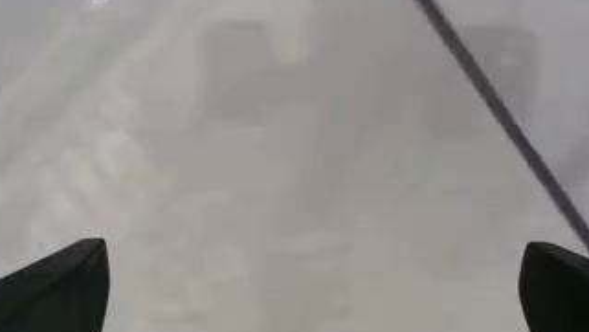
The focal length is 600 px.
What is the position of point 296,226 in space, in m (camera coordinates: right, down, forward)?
(0.000, 0.020, 0.197)

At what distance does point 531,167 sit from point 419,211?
35 millimetres

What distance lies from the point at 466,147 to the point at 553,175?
27 mm

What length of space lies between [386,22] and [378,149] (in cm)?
3.8

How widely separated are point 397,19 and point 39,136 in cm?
12.3

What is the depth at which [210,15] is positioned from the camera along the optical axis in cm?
17.9

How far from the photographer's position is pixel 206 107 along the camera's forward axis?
188 mm

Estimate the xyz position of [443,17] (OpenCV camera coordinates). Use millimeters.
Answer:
(42, -42, 174)

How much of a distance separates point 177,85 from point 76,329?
0.110m

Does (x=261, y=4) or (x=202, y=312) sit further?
(x=202, y=312)

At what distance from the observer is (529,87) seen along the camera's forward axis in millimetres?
177

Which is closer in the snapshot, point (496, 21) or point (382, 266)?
point (496, 21)

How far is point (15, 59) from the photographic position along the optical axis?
0.619 feet

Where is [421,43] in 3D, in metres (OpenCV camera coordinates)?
(0.036, -0.036, 0.176)

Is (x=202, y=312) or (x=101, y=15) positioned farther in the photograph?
(x=202, y=312)

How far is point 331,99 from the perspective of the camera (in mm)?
184

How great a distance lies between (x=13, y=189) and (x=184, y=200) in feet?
0.206

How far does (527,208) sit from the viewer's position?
0.617 feet

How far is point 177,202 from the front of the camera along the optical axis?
0.199m

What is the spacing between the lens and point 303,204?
195 mm

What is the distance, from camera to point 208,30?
0.592 feet
